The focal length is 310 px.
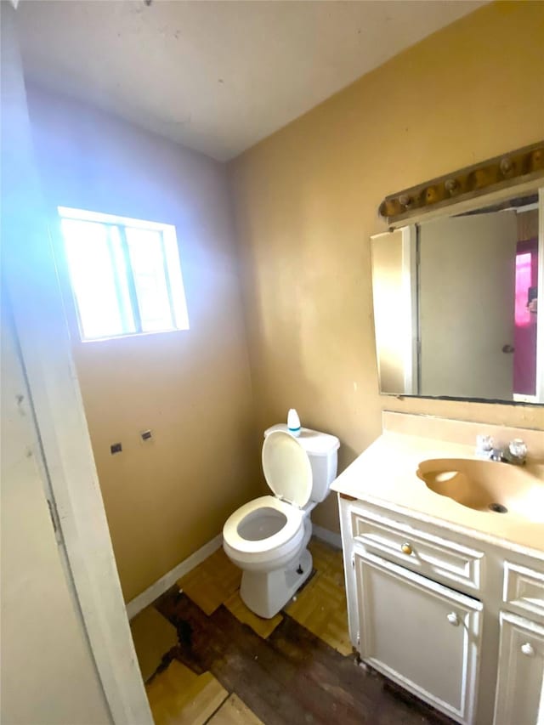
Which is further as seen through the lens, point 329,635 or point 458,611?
point 329,635

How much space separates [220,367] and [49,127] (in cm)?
133

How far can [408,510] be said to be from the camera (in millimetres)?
959

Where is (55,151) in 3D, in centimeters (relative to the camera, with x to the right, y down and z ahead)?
(-87, -85, 123)

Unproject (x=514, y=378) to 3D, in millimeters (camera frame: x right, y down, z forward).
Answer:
(940, 63, 1182)

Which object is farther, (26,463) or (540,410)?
(540,410)

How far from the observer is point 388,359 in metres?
1.47

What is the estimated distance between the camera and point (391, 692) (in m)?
1.19

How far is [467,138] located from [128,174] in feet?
4.76

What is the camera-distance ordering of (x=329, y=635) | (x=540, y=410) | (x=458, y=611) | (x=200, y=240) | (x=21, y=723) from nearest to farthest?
(x=21, y=723) < (x=458, y=611) < (x=540, y=410) < (x=329, y=635) < (x=200, y=240)

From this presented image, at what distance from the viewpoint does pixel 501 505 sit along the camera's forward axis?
3.79 ft

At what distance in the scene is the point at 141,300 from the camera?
1.69m

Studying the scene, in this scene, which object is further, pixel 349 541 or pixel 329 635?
pixel 329 635

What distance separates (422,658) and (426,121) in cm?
199

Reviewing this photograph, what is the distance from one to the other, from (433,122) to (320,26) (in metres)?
0.53

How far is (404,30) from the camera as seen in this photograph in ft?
3.63

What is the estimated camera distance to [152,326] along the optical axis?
68.8 inches

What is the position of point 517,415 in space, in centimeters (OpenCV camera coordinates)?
(95, 20, 118)

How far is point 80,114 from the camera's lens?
129cm

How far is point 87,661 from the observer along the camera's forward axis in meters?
0.67

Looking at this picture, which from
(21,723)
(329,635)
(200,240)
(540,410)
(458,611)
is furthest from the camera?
(200,240)

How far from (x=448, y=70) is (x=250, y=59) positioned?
0.74m

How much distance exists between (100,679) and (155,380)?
1.13 meters
